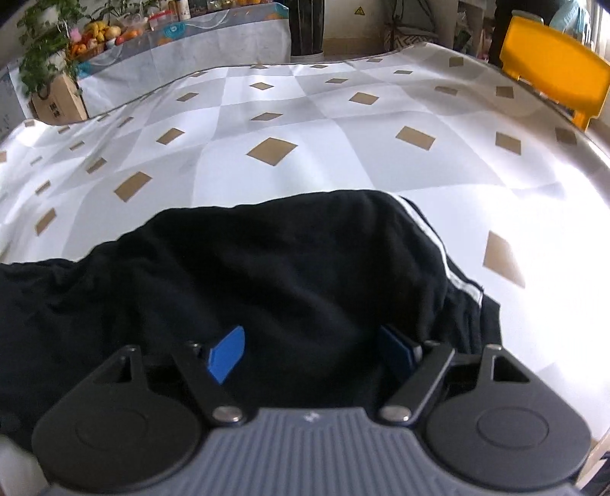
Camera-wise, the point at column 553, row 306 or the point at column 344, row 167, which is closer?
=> point at column 553, row 306
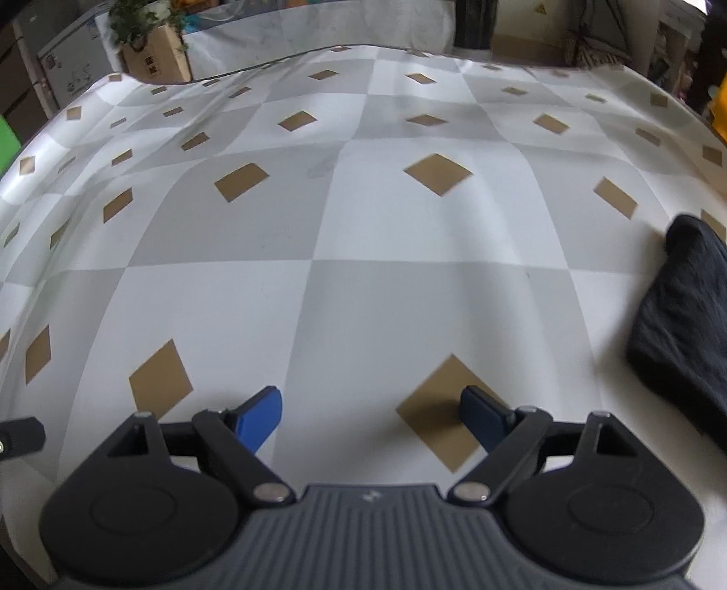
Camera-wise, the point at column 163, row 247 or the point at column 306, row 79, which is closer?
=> point at column 163, row 247
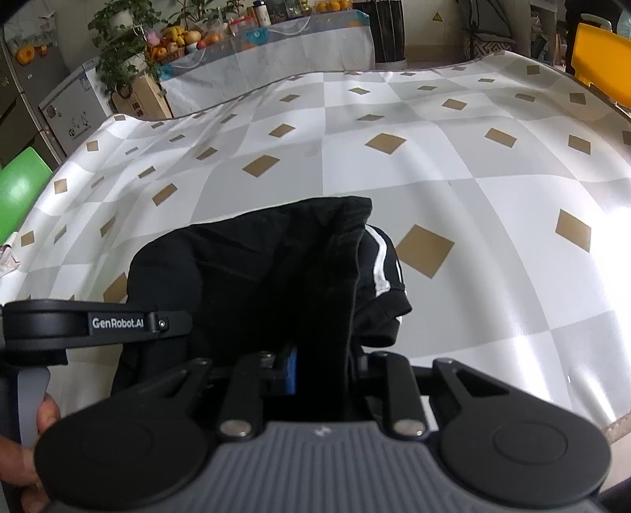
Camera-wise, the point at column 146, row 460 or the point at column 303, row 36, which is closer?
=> point at column 146, row 460
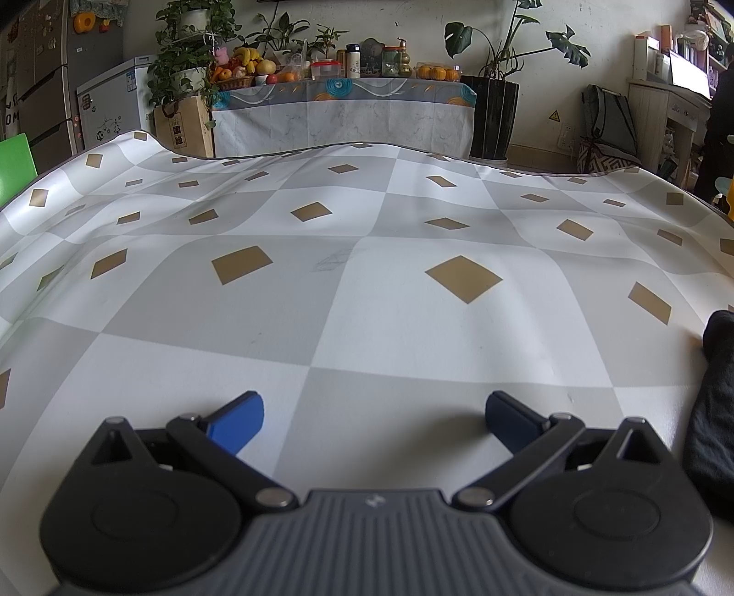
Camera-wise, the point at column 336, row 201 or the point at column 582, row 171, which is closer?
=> point at column 336, row 201
